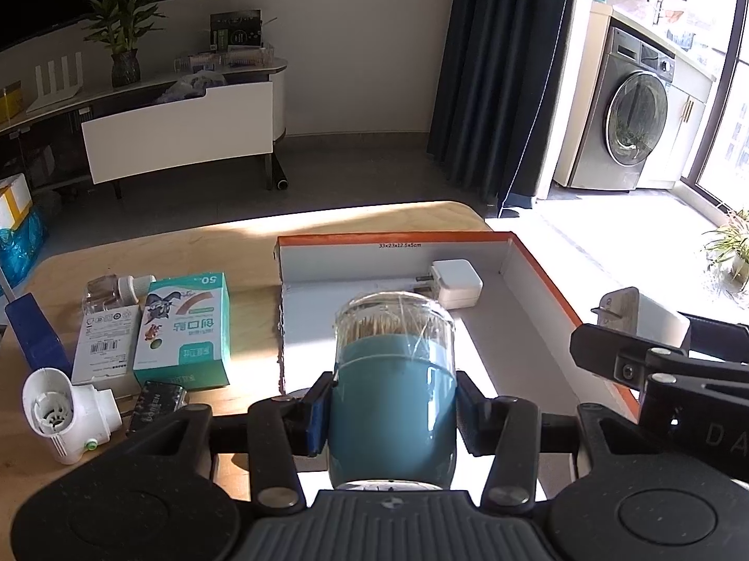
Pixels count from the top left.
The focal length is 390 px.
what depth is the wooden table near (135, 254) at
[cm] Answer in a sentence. The z-distance from the camera to the wooden table near (135, 254) is 30.9 cm.
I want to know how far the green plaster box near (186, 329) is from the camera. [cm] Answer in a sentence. The green plaster box near (186, 329) lies at roughly 21.7 cm from the camera.
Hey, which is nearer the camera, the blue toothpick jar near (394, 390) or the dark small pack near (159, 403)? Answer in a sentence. In this photo, of the blue toothpick jar near (394, 390) and the dark small pack near (159, 403), the one closer to the camera is the blue toothpick jar.
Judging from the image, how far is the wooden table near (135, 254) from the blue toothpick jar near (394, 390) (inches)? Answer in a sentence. In the real scene, the wooden table near (135, 254) and the blue toothpick jar near (394, 390) are separated by 12.8 in, point to point.
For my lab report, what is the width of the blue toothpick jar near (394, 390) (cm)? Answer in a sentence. The width of the blue toothpick jar near (394, 390) is 3.7 cm.
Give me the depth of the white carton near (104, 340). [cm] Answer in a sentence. From the lens, the white carton near (104, 340) is about 20.5 cm away.
